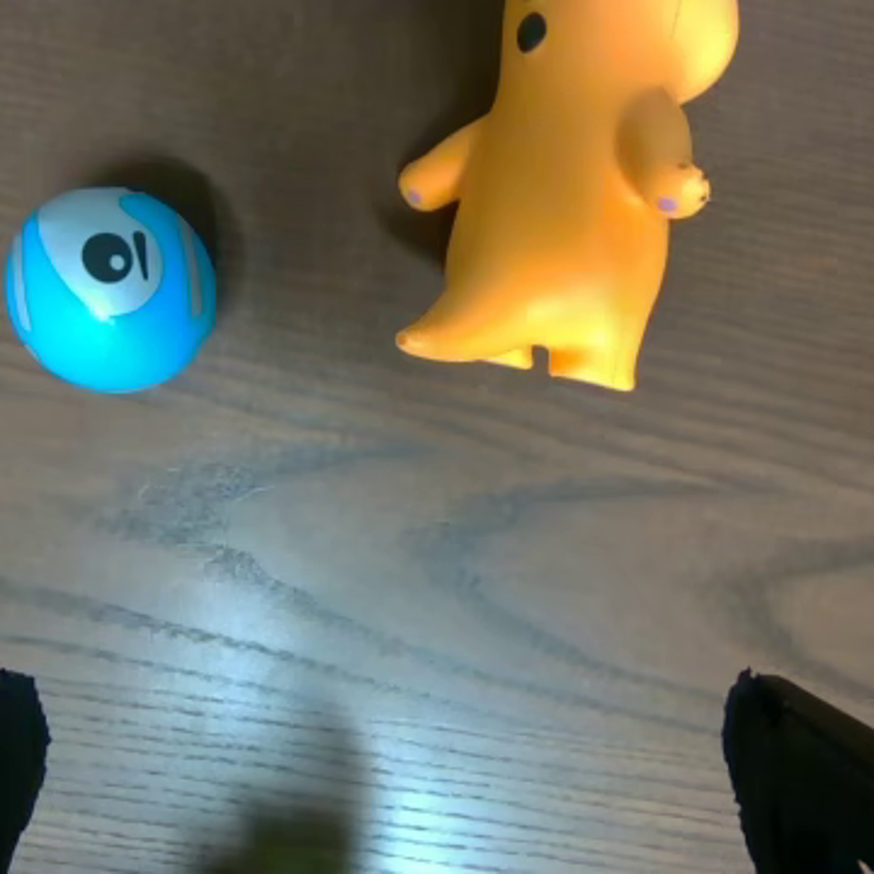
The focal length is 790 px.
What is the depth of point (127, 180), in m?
0.259
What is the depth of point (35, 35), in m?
0.253
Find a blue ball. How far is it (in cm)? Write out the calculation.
Position in the image: (110, 270)
Edge pixels: (6, 291), (214, 291)
Size in the image = 214 − 6 = 208 px
Physical size ≈ 5.6 cm
Distance from the camera = focal length × physical size ÷ size in the image = 790 × 5.6 ÷ 208 = 21.3 cm
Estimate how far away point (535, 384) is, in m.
0.272
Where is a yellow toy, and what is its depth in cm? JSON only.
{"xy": [569, 173], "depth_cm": 20.6}
